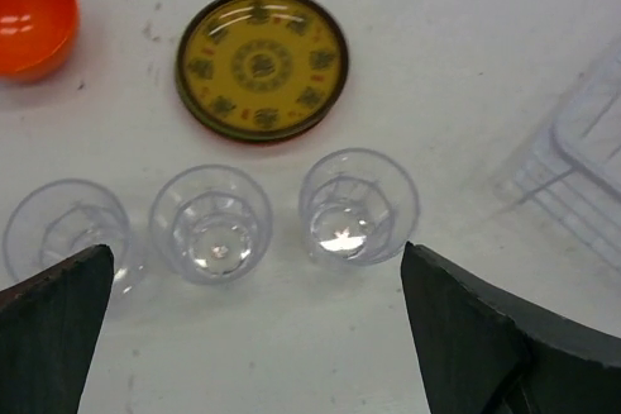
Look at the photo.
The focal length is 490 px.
Laying a cloth over one half of the frame, left or right, which half leaves the part of the small orange bowl seen at (9, 19) uncovered? Answer: right
Which border of the frame, right or left, lies furthest from the small orange bowl seen at (9, 19)? Answer: right
